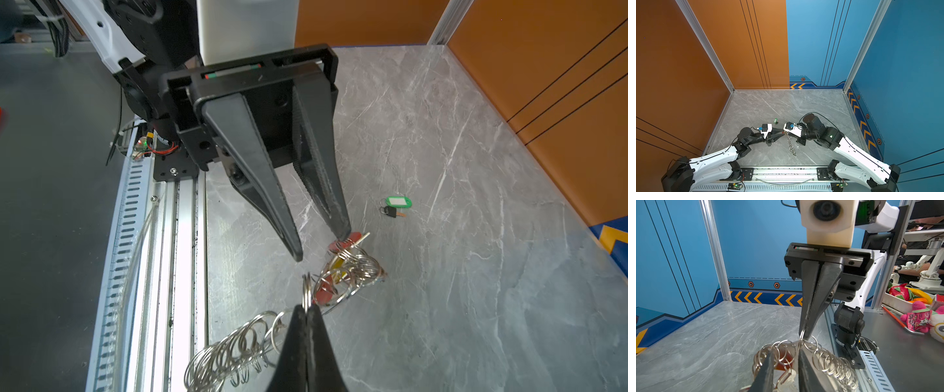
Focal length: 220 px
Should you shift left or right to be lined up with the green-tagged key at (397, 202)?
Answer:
right
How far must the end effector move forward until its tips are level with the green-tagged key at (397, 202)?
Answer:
29.1 cm
